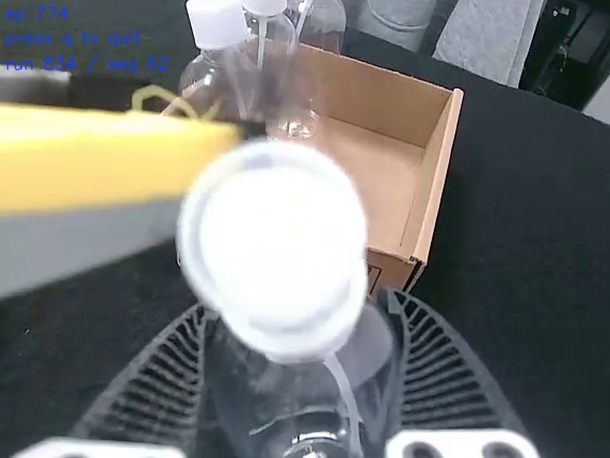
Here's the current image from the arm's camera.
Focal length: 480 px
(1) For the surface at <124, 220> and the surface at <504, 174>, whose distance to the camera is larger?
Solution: surface at <504, 174>
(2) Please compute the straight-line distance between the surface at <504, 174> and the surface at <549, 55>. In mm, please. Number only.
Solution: 1378
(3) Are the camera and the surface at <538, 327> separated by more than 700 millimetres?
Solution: No.
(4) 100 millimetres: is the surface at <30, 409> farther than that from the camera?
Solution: Yes.
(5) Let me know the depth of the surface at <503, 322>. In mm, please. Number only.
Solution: 264
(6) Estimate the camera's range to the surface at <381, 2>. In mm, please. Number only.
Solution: 578
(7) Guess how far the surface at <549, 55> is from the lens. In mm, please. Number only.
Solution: 1472
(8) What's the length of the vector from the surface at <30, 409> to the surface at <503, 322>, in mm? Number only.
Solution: 233
